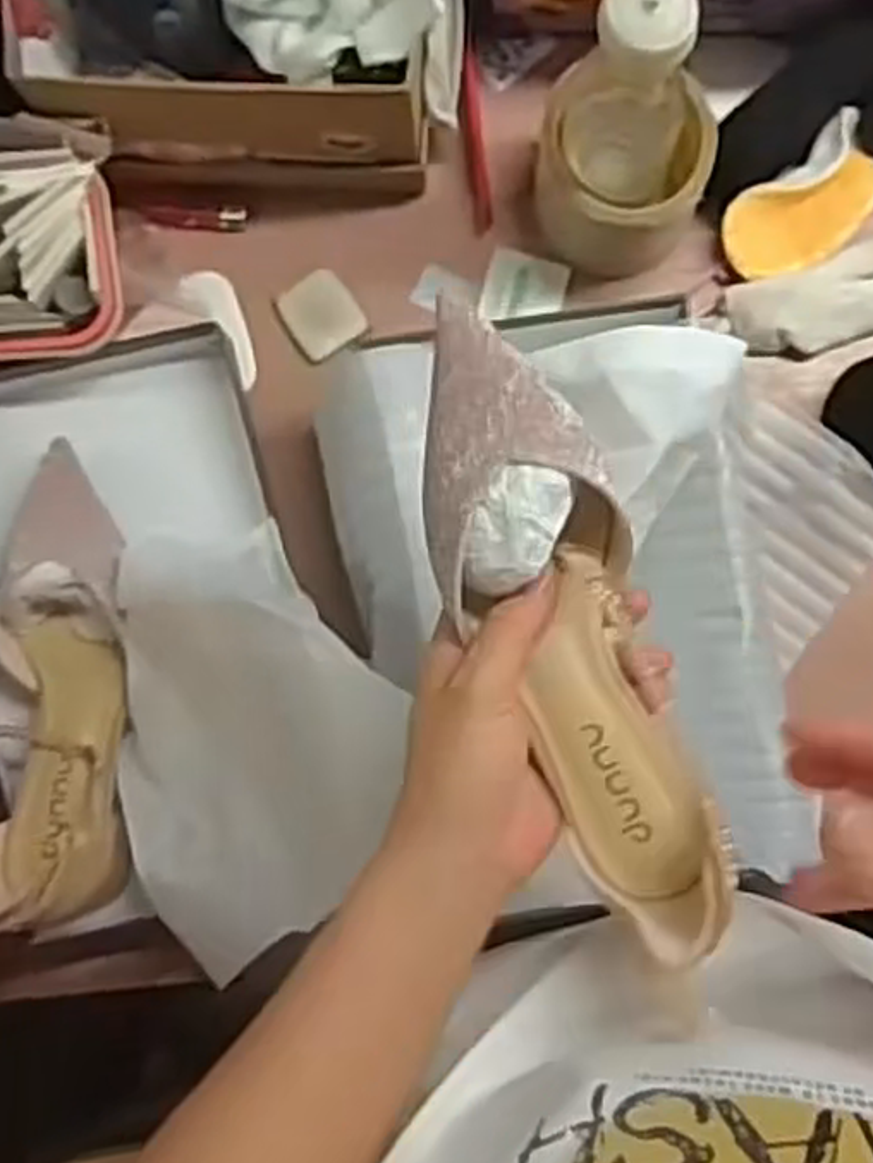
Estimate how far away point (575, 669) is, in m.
0.396
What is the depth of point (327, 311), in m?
0.659
